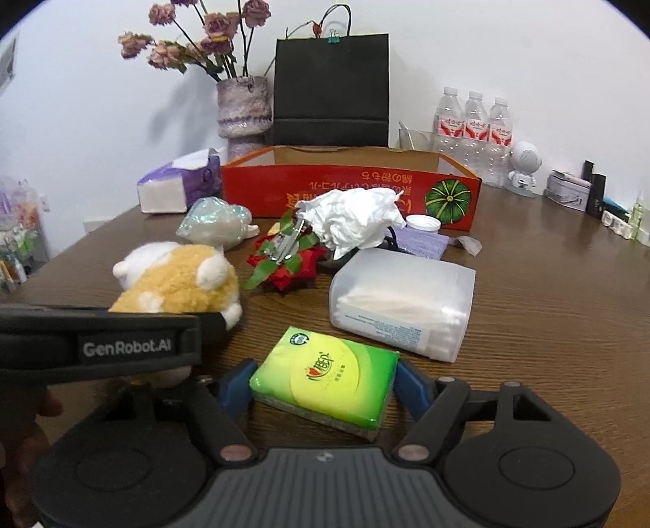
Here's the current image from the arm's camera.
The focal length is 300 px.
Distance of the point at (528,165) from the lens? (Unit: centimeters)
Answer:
Depth: 54 cm.
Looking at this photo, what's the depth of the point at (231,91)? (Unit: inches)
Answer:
The point at (231,91) sits about 21 in away.
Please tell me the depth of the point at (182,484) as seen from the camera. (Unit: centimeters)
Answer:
4 cm, roughly.
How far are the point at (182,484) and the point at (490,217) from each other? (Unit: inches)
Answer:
Around 19 in, point to point.
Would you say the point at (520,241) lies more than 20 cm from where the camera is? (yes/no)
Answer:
Yes
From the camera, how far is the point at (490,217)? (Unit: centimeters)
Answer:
I'd estimate 41 cm.
